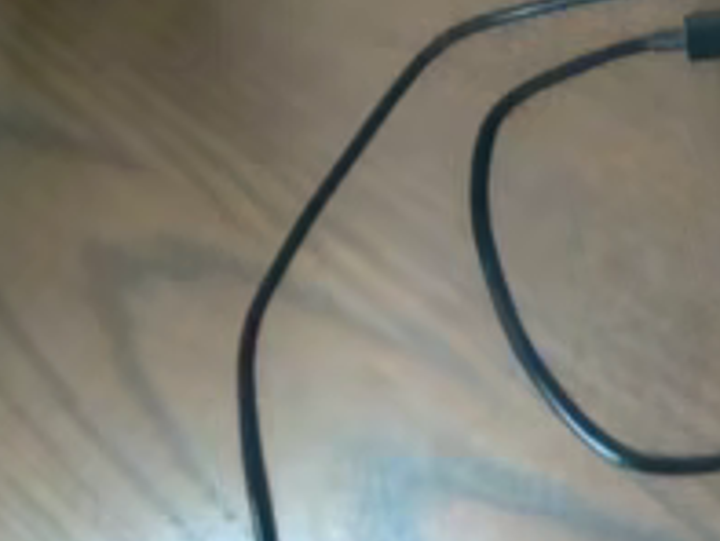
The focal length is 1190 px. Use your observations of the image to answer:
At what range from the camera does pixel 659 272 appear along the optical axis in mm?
360

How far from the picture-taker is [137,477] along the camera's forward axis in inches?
14.91

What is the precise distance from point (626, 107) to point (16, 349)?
0.212 meters

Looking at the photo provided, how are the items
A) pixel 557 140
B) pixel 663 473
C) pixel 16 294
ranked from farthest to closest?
1. pixel 16 294
2. pixel 557 140
3. pixel 663 473

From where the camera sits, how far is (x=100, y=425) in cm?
38.4

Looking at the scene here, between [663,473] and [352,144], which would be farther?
[352,144]

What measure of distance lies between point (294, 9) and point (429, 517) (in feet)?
0.557

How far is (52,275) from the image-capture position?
1.298ft

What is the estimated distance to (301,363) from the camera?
0.375 metres

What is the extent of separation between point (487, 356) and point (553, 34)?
0.105 metres

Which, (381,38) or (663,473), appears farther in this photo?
(381,38)

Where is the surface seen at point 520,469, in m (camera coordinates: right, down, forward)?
(0.047, 0.057, 0.358)

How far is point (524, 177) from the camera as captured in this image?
0.373 meters

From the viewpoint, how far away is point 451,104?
0.381m

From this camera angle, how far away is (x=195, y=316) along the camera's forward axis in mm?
384

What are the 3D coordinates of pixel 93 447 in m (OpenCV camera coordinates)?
(-0.085, 0.055, 0.383)

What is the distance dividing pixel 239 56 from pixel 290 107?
2.7cm

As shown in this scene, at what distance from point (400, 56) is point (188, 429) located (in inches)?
5.40

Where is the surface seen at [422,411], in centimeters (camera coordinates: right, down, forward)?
(1.8, 4.1, 36.6)

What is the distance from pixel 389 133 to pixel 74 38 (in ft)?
0.391

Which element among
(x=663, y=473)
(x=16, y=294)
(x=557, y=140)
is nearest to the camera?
(x=663, y=473)

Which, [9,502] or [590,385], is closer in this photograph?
[590,385]

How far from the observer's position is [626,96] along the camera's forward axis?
371mm
